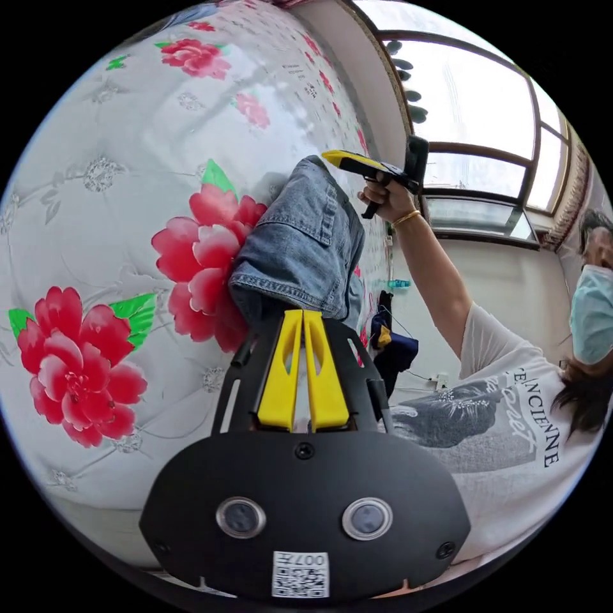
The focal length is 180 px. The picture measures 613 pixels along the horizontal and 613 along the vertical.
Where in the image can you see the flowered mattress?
(115, 211)

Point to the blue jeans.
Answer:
(300, 242)

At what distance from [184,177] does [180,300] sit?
0.423 ft

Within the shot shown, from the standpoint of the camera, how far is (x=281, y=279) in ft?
0.588

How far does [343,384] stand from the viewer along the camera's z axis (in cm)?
7.4

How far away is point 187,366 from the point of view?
15.5 cm

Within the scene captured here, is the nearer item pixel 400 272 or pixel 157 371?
pixel 157 371

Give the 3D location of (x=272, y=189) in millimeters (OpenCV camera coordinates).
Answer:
(-59, -192, 246)

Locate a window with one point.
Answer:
[472, 114]

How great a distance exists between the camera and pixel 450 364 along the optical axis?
4.513 ft

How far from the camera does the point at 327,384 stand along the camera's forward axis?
74 millimetres

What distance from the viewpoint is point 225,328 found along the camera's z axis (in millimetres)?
196

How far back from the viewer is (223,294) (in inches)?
7.52

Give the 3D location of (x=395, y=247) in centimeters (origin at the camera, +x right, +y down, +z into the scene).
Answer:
(107.3, -79.2, 201.9)

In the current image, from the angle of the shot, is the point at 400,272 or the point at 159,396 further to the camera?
the point at 400,272

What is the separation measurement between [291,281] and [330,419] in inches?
5.67

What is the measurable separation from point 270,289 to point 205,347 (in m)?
0.096

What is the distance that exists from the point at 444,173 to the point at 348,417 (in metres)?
2.460

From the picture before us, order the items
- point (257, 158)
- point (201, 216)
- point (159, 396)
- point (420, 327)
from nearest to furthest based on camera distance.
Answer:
point (159, 396)
point (201, 216)
point (257, 158)
point (420, 327)

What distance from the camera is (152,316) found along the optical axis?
0.406ft
